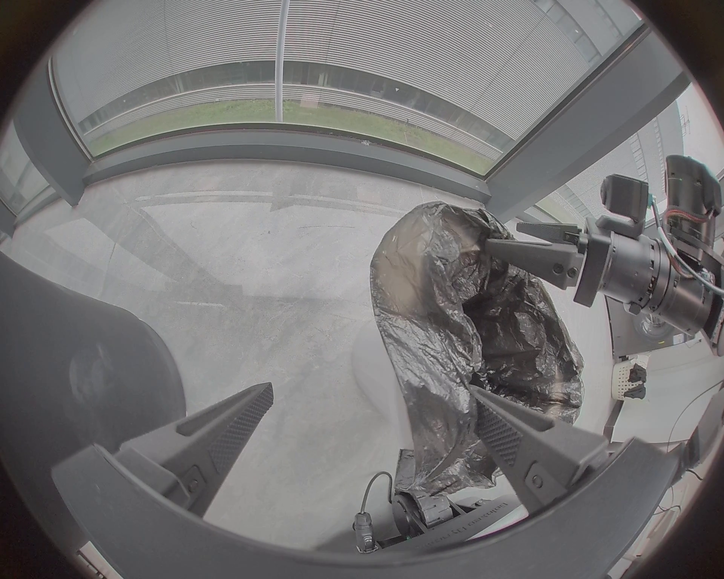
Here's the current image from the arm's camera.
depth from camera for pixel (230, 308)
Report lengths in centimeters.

The depth is 31.0 centimetres.

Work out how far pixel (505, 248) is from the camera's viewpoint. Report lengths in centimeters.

It's about 12.1 centimetres away.

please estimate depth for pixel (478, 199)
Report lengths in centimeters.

53.7 centimetres, roughly.

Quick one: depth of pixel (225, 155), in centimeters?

Around 36.6 centimetres.

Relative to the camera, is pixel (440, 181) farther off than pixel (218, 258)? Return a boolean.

true

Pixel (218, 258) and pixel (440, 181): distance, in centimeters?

I get 58.2 centimetres.

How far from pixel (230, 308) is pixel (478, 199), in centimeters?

About 72.7 centimetres, straight-line.

